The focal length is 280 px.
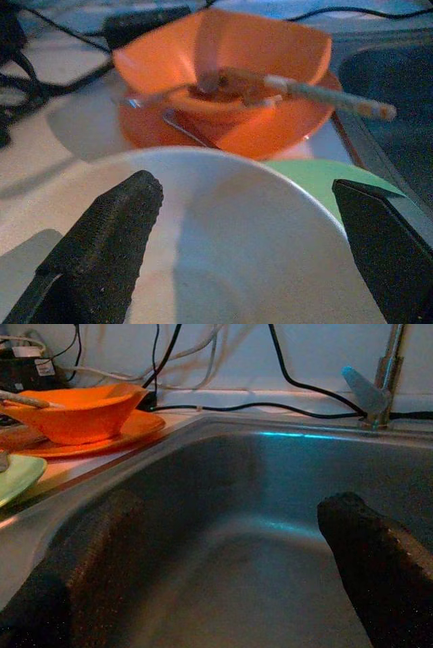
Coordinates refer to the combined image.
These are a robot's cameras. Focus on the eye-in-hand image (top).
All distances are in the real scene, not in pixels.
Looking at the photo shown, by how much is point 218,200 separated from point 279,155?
0.105 m

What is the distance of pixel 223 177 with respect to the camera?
0.142m

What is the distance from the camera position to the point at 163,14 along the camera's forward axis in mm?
395

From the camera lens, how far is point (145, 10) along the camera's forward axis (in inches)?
15.96

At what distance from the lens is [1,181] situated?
0.235m

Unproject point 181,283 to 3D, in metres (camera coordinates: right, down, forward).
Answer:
(-0.021, 0.070, 0.158)

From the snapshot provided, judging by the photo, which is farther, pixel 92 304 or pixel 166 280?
pixel 166 280

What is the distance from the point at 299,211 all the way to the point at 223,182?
0.042 metres

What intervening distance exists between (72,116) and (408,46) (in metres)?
0.462

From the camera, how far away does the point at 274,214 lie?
5.25 inches

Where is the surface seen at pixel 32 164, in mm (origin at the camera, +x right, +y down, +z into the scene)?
(-169, 2, 248)

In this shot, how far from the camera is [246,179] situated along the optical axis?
0.451 feet

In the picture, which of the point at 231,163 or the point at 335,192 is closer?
the point at 335,192

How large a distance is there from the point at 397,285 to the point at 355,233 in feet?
0.070

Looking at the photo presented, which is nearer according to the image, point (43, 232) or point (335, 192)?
point (335, 192)

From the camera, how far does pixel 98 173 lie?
13.2 centimetres

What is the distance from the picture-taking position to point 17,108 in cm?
29.8

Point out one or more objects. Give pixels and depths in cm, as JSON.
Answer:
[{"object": "bowl", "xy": [243, 249], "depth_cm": 15.0}]
